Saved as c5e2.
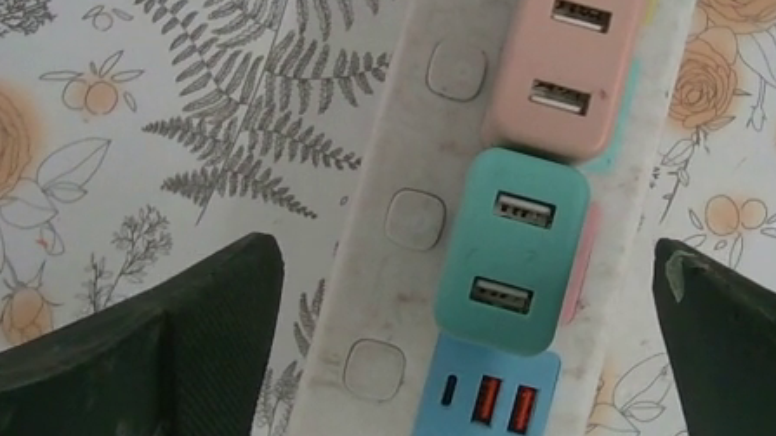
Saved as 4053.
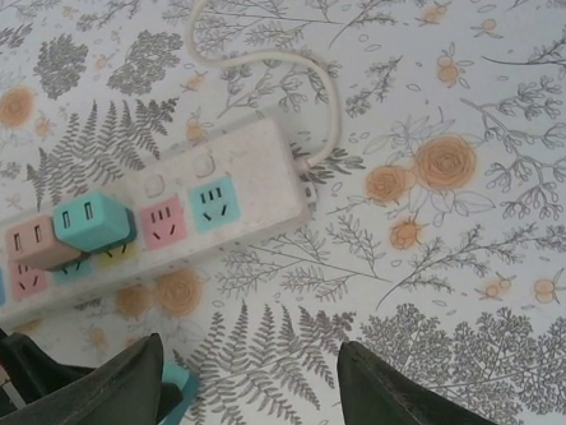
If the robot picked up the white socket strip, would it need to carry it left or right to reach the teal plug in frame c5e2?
right
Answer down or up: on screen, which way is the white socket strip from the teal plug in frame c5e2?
down
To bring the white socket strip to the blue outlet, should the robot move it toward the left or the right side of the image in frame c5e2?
right
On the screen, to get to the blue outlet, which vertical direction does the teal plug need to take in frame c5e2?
down
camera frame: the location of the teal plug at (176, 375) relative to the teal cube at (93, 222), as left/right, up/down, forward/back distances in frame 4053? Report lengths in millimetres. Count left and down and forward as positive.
-53, 106, 19
